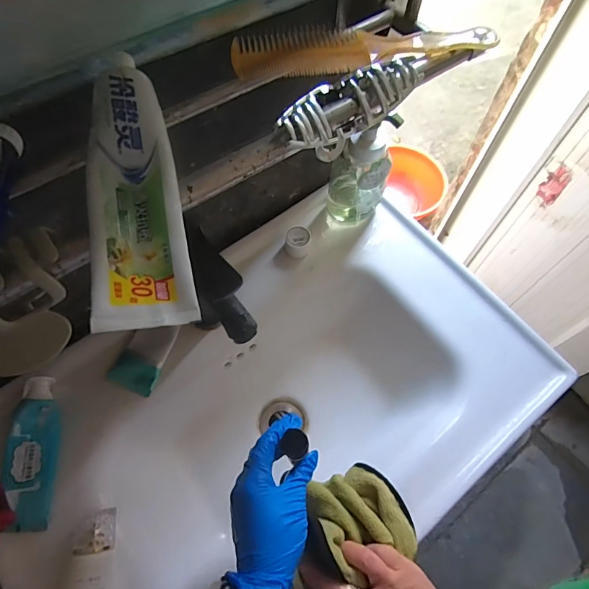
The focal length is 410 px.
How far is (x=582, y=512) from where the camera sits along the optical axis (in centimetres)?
116.1

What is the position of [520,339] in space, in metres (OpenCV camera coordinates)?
(0.276, 0.055, 0.501)

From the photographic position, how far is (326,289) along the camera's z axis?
21.24 inches

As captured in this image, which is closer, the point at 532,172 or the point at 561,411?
the point at 532,172

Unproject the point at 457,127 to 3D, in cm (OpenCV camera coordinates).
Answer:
(74.3, -76.3, 188.1)

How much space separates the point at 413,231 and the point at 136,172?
410 millimetres

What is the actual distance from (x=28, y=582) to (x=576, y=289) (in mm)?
1145

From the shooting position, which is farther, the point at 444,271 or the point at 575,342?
the point at 575,342

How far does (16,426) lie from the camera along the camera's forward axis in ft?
1.363

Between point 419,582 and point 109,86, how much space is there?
451mm

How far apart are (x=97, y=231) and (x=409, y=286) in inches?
15.37

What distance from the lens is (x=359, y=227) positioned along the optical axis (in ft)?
1.864

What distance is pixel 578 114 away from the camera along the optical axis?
81.0 cm

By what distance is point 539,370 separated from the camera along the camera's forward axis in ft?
1.606

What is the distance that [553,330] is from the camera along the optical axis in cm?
109.4

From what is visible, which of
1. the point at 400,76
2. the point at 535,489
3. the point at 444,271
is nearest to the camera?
the point at 400,76

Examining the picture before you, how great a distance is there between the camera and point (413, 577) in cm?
36.2

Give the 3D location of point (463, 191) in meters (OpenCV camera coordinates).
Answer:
(0.501, -0.306, 1.224)

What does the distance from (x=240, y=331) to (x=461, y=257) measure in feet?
3.534

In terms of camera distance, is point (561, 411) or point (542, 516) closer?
point (542, 516)

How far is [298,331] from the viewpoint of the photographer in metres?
0.550

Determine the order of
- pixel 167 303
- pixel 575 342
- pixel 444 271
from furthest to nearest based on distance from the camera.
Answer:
pixel 575 342 → pixel 444 271 → pixel 167 303

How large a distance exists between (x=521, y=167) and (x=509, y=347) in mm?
664
